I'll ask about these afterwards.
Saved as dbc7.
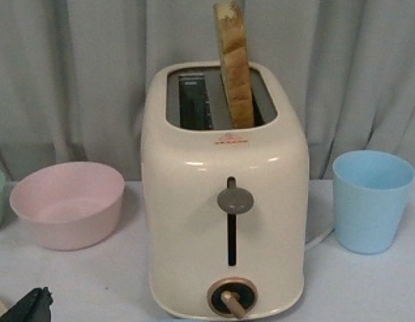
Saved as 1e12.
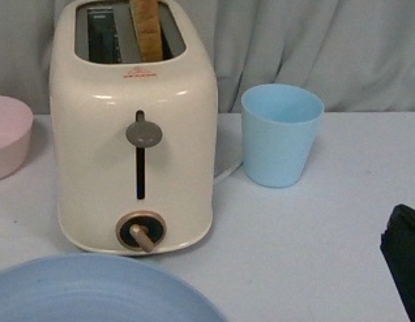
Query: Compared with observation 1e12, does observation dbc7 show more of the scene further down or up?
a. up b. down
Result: a
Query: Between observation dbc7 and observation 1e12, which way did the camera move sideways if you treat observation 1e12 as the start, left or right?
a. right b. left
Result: b
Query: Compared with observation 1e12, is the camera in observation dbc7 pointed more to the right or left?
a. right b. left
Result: b
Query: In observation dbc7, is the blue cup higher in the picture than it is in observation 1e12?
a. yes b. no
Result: b
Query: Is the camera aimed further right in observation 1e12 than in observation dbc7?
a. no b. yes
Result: b
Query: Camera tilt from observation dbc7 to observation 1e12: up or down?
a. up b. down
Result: b
